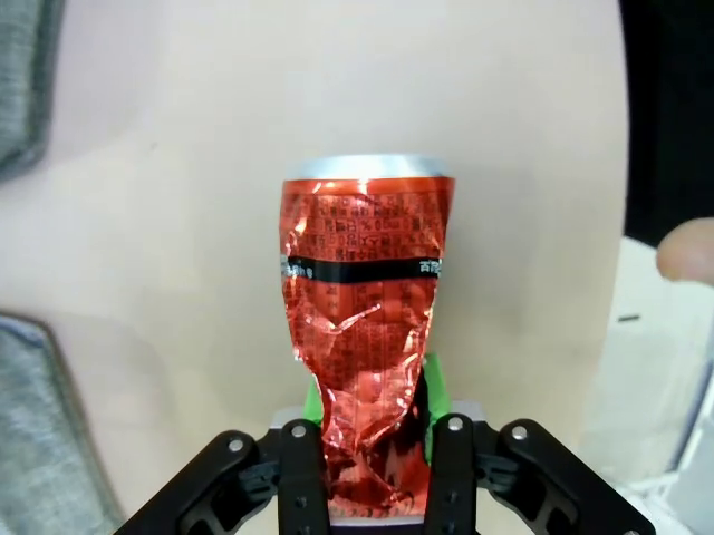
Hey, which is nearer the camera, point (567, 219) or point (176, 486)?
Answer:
point (176, 486)
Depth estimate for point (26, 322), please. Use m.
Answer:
0.173
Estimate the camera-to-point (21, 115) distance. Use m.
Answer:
0.132
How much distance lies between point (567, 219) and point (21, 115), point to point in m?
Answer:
0.249
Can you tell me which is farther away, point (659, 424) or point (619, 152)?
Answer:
point (659, 424)
